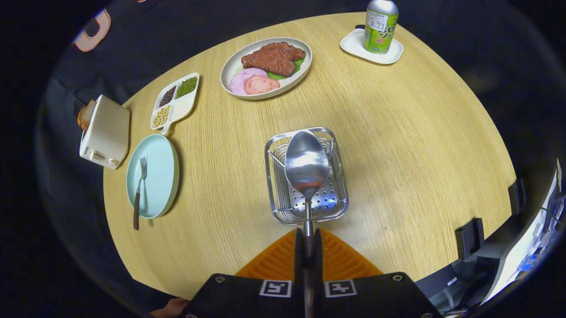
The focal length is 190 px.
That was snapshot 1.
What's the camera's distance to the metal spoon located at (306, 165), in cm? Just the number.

15.5

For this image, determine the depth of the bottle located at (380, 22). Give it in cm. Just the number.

22.7

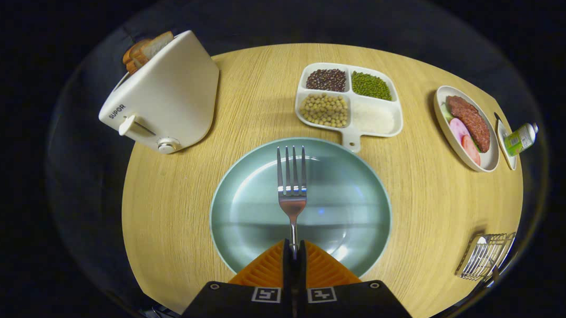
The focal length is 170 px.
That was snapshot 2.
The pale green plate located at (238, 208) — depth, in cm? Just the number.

20.8

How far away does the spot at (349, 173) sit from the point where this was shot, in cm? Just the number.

19.9

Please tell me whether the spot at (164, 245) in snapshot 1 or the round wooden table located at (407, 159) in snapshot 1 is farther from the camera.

spot at (164, 245) in snapshot 1

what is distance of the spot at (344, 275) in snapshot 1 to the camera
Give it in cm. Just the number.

7.5

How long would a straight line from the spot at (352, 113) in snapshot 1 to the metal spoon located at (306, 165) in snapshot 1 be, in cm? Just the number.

20.2

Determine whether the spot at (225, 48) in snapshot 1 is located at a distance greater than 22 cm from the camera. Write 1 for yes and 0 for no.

1

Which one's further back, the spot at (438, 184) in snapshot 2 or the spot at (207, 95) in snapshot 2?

spot at (207, 95) in snapshot 2

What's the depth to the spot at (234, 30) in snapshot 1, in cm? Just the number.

48.0

